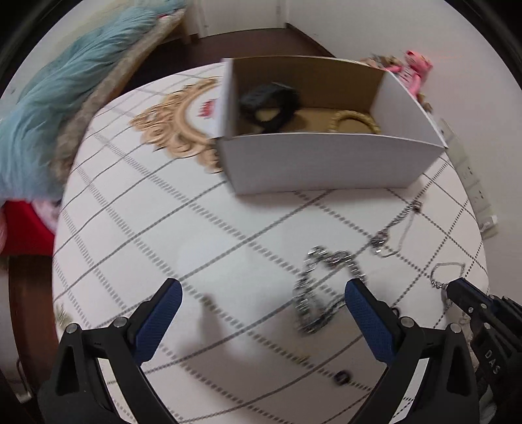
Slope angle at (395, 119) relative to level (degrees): 88 degrees
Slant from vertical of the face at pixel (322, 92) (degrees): 4 degrees
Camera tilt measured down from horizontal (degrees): 67 degrees
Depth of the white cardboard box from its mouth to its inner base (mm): 68 millimeters
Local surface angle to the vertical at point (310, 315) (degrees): 88 degrees
